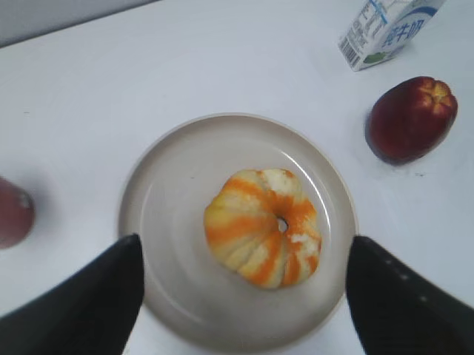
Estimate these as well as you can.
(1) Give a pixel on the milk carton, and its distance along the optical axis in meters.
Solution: <386, 28>, 0.38 metres
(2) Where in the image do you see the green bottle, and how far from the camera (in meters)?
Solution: No green bottle in view, so I can't say.
